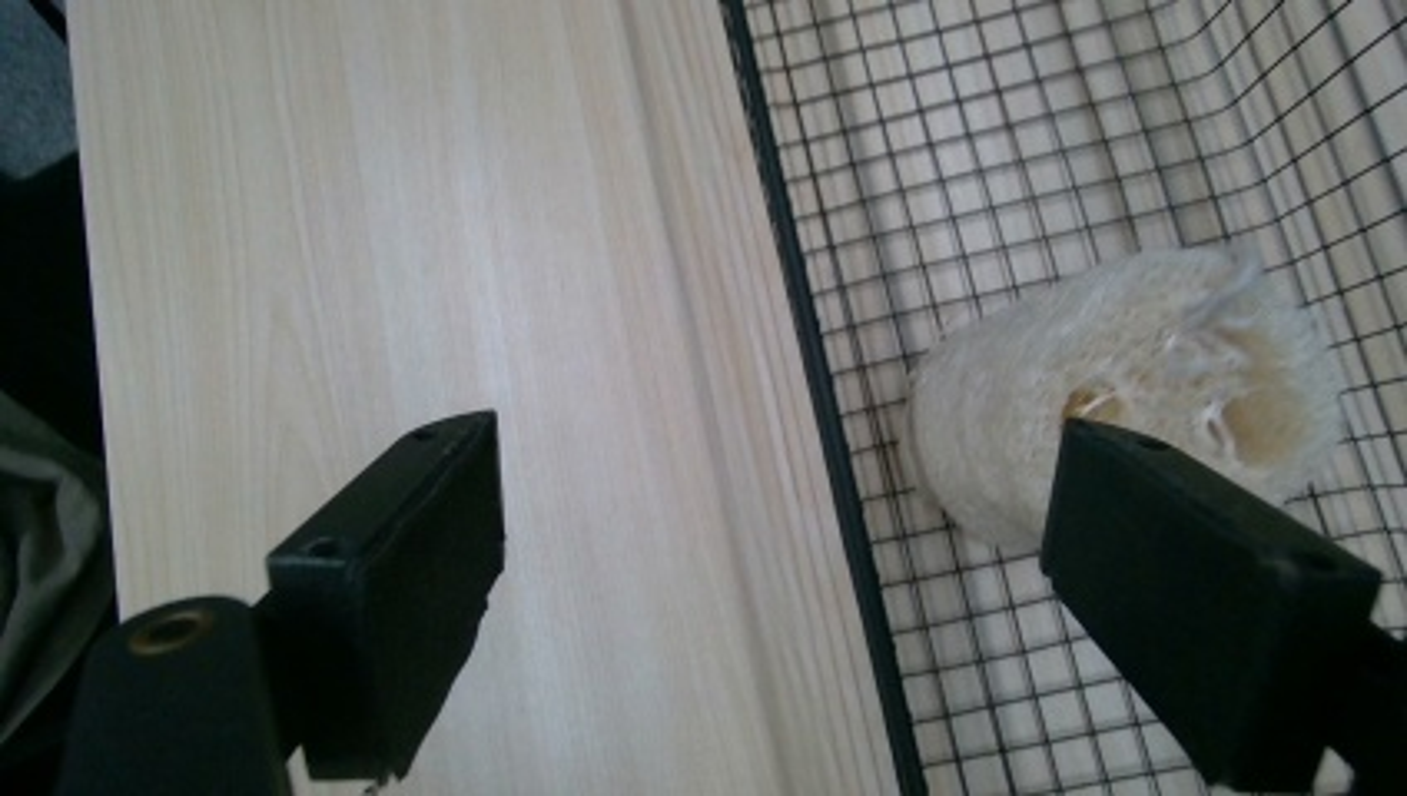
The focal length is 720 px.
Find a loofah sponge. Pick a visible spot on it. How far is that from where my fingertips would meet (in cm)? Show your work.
Where the fingertips would meet: pixel (759, 439), depth ≈ 11.2 cm
Loofah sponge: pixel (1166, 349), depth ≈ 13.5 cm
Forward = object depth - fingertip depth = 13.5 - 11.2 = 2.3 cm
Right of the fingertips ≈ 7.8 cm
Down from the fingertips ≈ -1.5 cm
Total distance = √(forward² + right² + down²) = √(2.3² + 7.8² + (-1.5)²) = 8.3 cm
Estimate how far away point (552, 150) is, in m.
0.247
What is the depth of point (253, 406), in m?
0.245
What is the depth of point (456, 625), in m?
0.080
